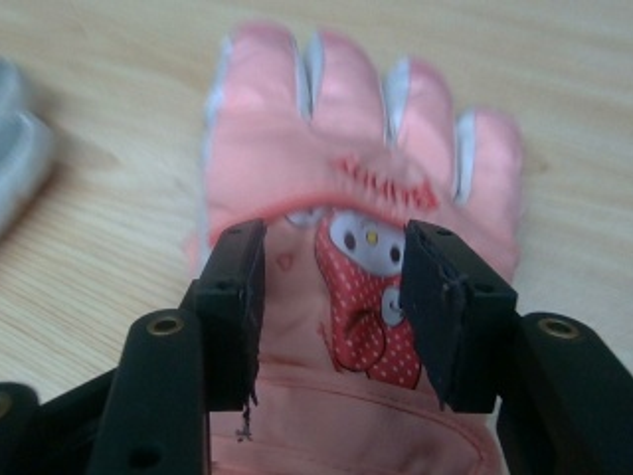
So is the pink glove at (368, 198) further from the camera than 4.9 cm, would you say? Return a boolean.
True

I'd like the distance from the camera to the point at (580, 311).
About 14.6 cm from the camera.

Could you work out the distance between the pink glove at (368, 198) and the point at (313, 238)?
approx 1.9 cm

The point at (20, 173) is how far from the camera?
15.6 cm or so.

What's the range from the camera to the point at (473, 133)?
14.7 cm or so.

